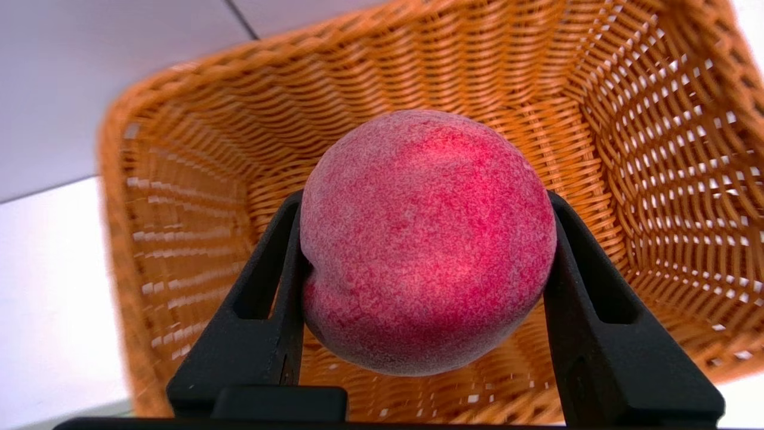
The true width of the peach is 2.3 inches.
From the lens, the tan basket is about 8.5 inches away.
